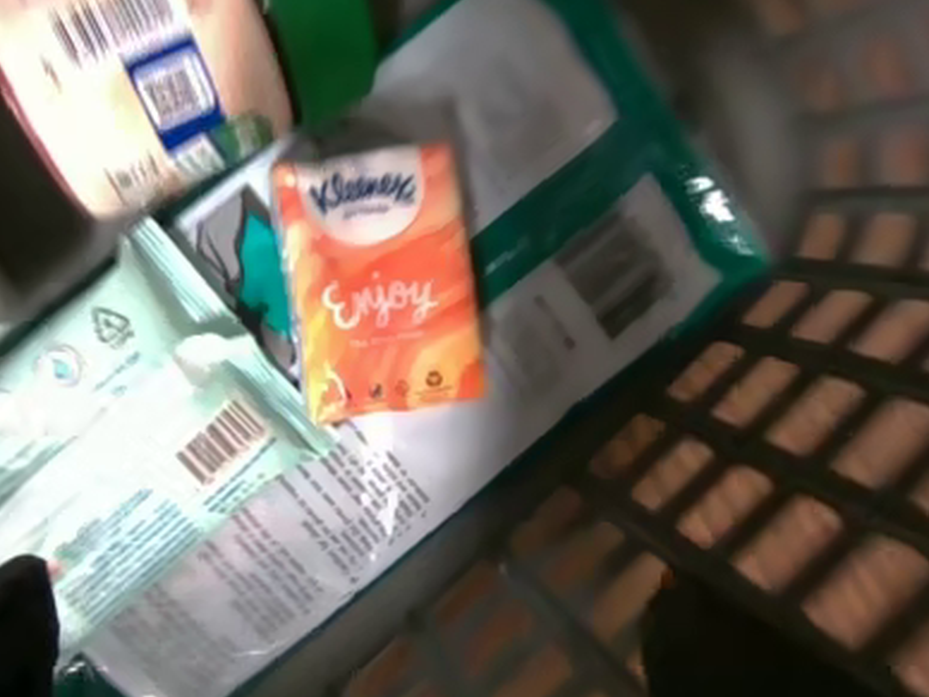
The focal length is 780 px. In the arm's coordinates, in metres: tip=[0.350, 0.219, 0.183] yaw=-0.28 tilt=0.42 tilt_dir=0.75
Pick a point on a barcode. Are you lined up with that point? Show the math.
Barcode: pixel (235, 429)
Going straight down, the gripper lands at: (250, 401)
Gap right in the image: about -0.005 m
Gap up in the image: about -0.009 m
Image right, in the arm's axes = (cos(yaw), sin(yaw)) = (cos(-0.28), sin(-0.28)) = (0.961, -0.276)
Image up, in the arm's axes = (-sin(yaw), cos(yaw)) = (0.276, 0.961)
Move = gap right * image right + gap up * image up = -0.005 * (0.961, -0.276) + (-0.009) * (0.276, 0.961) = (-0.007, -0.007) m
Target = tip + move = (0.350, 0.219) + (-0.007, -0.007) = (0.343, 0.212) m
Length of the move = sqrt((-0.007)^2 + (-0.007)^2) = 0.010 m
Lined up (within 0.02 m)? 0.010 < 0.02, so yes
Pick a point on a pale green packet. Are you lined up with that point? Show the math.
Pale green packet: pixel (132, 422)
Going straight down, the gripper lands at: (250, 401)
Gap right in the image: about -0.033 m
Gap up in the image: about -0.005 m
Image right, in the arm's axes = (cos(yaw), sin(yaw)) = (cos(-0.28), sin(-0.28)) = (0.961, -0.276)
Image up, in the arm's axes = (-sin(yaw), cos(yaw)) = (0.276, 0.961)
Move = gap right * image right + gap up * image up = -0.033 * (0.961, -0.276) + (-0.005) * (0.276, 0.961) = (-0.033, 0.004) m
Target = tip + move = (0.350, 0.219) + (-0.033, 0.004) = (0.317, 0.223) m
Length of the move = sqrt((-0.033)^2 + 0.004^2) = 0.033 m
Lined up (within 0.02 m)? 0.033 >= 0.02, so no
